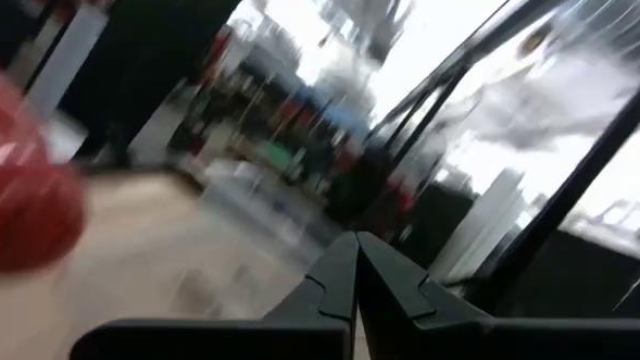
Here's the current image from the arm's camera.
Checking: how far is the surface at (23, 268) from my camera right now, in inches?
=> 5.4 inches
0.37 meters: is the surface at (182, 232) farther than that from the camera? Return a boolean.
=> true
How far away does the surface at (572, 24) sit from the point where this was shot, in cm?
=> 255.8 centimeters
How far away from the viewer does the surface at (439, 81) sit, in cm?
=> 344.1 centimeters
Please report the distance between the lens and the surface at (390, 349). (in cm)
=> 7.0 centimeters
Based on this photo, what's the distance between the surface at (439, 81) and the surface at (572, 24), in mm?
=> 1134 millimeters
